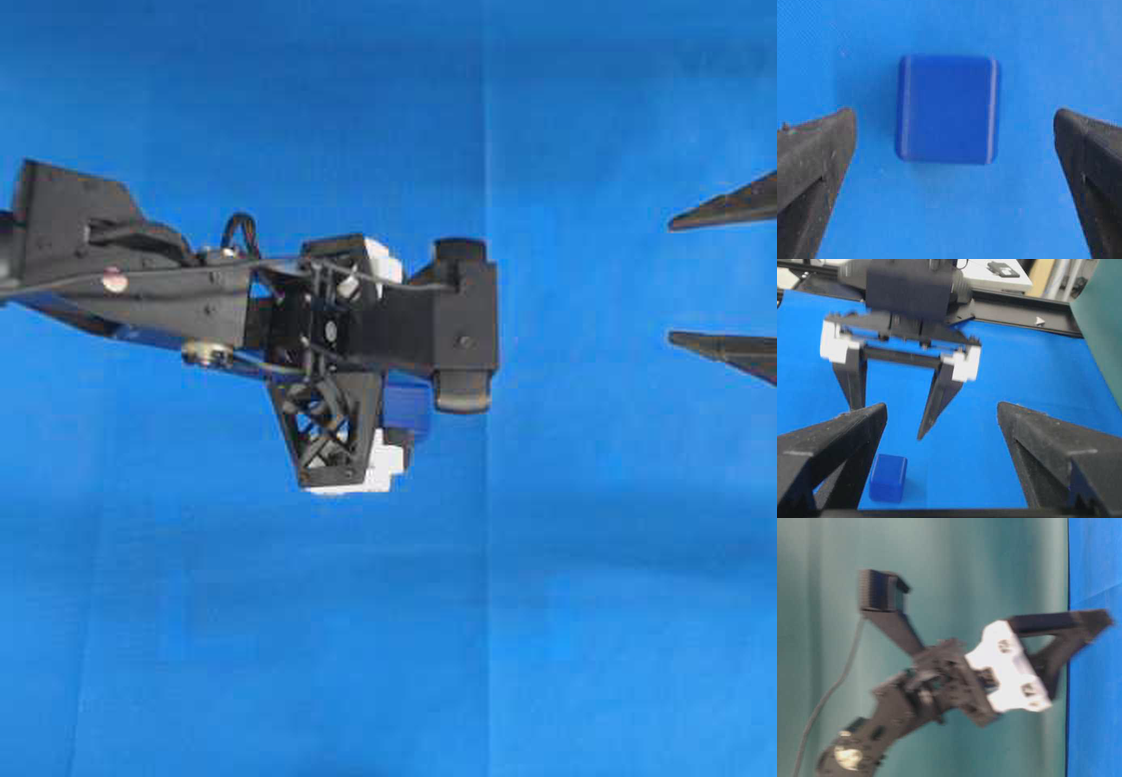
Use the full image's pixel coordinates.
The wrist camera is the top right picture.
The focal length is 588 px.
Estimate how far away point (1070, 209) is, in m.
0.26
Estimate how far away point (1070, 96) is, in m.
0.26
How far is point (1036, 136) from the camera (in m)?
0.26
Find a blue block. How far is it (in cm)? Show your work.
Pixel: (946, 109)
Edge pixels: (946, 163), (949, 55)
Apparent span = √((949 - 946)² + (163 - 55)²) = 108 px
True span ≈ 4.1 cm
Distance = focal length × true span / apparent span = 588 × 4.1 / 108 = 22.3 cm
